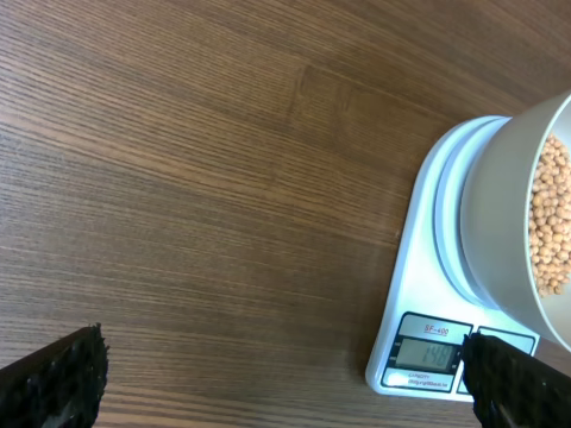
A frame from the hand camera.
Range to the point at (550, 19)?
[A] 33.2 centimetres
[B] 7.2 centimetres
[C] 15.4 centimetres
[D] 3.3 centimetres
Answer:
[A]
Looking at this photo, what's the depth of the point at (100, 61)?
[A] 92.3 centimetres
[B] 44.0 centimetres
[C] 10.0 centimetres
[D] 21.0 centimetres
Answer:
[D]
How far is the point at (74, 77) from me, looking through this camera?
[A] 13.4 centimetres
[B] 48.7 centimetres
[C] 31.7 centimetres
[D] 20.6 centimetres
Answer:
[D]
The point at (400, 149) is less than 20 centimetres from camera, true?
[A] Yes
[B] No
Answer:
[B]
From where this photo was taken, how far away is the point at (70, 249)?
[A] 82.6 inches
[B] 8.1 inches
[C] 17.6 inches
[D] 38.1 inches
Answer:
[B]
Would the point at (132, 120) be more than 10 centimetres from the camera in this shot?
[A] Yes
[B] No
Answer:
[A]
